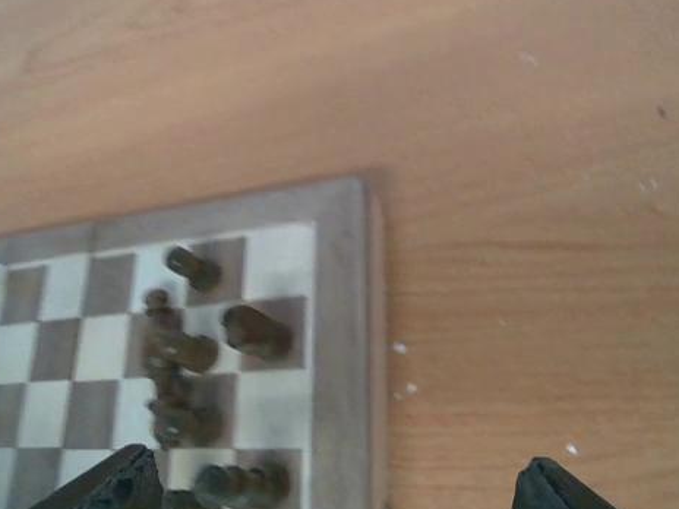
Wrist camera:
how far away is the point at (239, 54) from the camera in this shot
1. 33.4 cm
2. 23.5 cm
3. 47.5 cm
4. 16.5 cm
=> 1
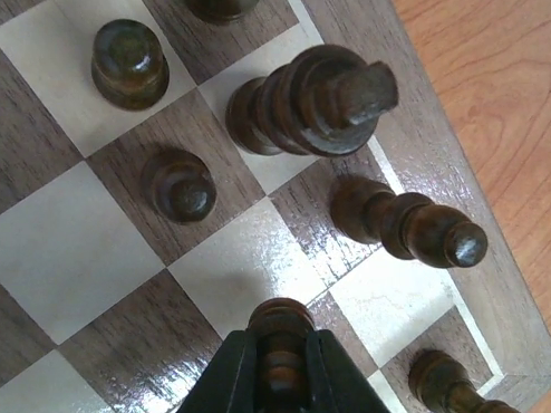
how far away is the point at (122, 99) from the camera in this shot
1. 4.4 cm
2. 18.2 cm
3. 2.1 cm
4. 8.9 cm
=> 4
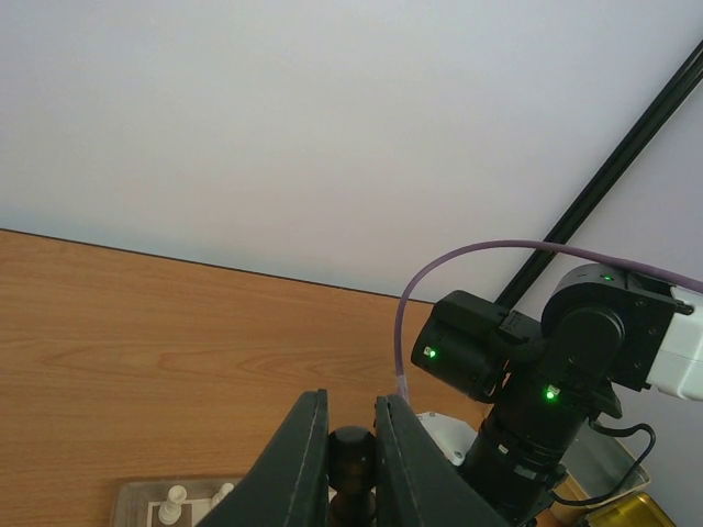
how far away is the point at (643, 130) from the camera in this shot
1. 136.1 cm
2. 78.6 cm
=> 2
